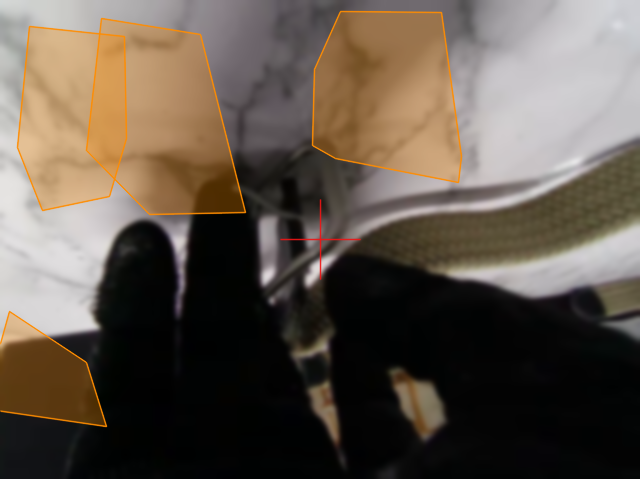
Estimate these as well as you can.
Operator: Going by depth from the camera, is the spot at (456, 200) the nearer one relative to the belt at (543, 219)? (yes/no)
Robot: no
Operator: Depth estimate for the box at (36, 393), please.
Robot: 17.6 cm
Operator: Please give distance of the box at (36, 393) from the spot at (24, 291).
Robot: 6.8 cm
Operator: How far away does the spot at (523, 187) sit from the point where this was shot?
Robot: 17.4 cm
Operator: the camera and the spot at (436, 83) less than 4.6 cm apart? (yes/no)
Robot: no
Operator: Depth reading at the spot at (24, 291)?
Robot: 14.6 cm
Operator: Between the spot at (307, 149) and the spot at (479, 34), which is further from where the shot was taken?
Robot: the spot at (307, 149)
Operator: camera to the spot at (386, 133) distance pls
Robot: 11.9 cm
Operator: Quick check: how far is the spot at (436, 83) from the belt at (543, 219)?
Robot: 7.4 cm
